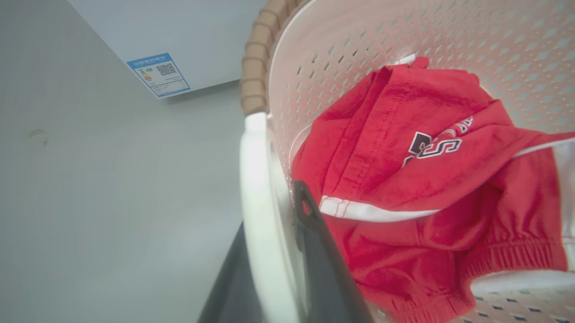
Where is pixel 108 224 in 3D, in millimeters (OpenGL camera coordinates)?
(-199, -57, -237)

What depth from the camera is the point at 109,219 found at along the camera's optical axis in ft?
0.782

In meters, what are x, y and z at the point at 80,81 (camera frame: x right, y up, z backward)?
(-0.281, 0.123, -0.282)

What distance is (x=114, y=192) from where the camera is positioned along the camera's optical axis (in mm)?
246

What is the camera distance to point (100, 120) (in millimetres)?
264

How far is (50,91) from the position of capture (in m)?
0.282

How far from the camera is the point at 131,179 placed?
0.249 meters

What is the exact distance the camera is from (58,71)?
292 millimetres

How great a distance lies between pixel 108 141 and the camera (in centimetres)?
25.8

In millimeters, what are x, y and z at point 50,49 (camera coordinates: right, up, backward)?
(-358, 187, -305)

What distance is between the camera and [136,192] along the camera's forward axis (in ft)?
0.809

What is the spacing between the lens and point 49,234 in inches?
9.10
